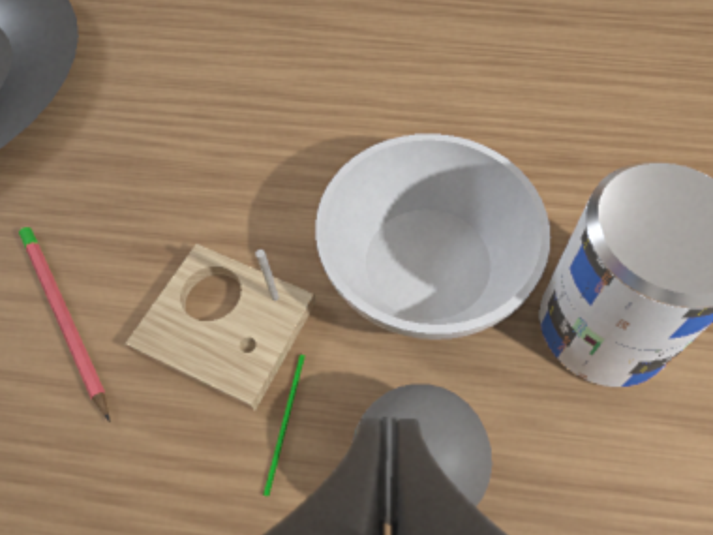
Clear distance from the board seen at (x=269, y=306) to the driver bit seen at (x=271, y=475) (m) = 0.007 meters
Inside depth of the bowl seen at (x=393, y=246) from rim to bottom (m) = 0.043 meters
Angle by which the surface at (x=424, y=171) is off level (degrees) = 62°
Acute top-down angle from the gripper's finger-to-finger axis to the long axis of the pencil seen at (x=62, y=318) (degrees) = 55°
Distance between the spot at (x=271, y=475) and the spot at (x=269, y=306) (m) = 0.090 meters
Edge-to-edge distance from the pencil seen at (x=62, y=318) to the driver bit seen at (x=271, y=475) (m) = 0.089 meters
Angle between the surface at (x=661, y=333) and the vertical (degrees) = 0°
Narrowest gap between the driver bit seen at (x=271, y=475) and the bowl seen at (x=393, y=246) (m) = 0.041 meters
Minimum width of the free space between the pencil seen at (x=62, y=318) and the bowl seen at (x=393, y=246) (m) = 0.136 meters
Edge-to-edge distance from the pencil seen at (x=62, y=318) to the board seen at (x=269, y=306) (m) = 0.020 meters
